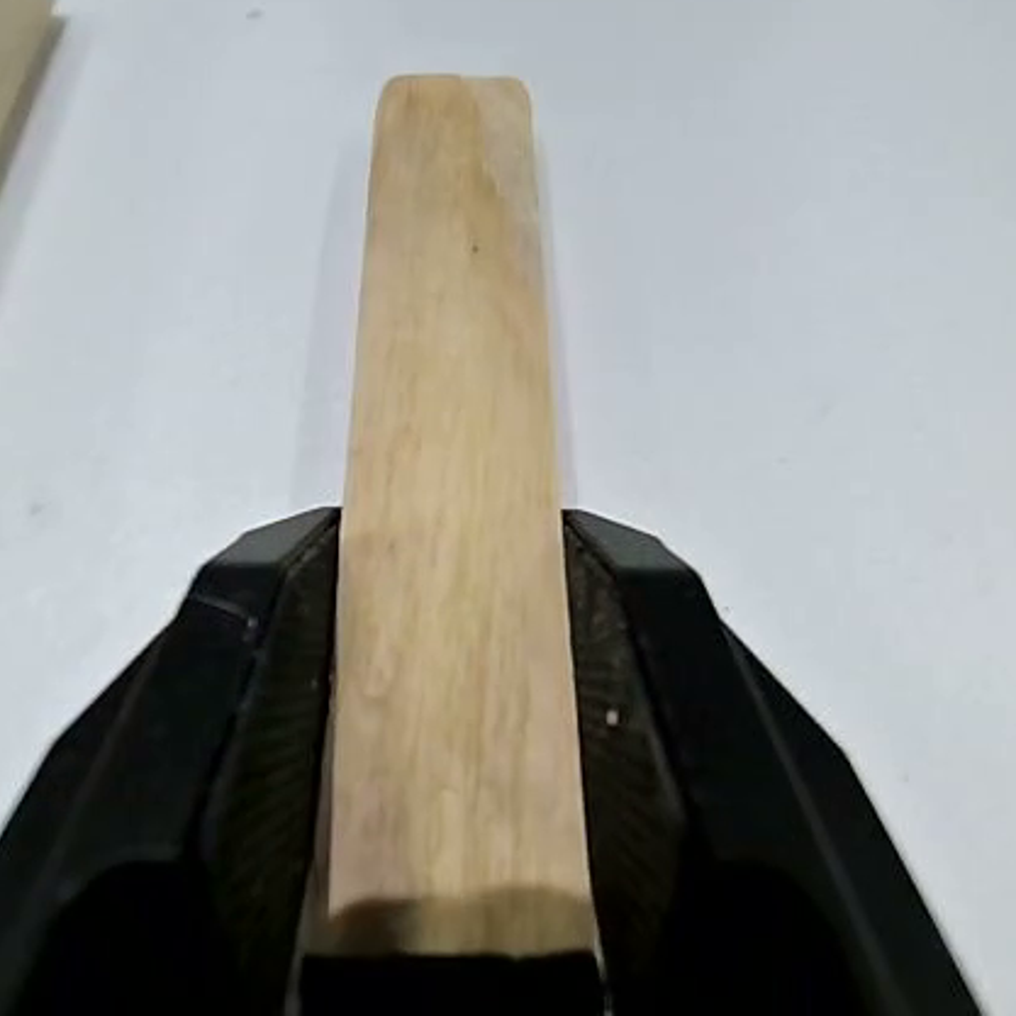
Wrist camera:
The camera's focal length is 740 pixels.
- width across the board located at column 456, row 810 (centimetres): 3
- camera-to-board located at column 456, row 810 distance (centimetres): 8
